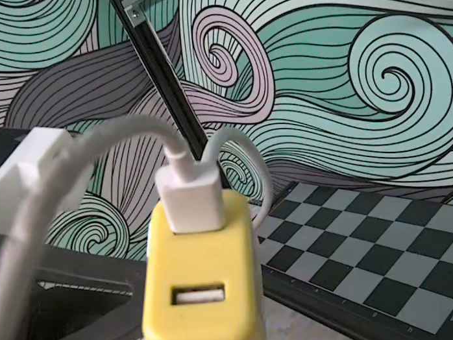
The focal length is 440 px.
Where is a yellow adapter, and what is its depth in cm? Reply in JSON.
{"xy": [202, 291], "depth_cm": 9.8}
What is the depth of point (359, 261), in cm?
49.9
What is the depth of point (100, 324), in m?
0.163
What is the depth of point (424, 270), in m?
0.446
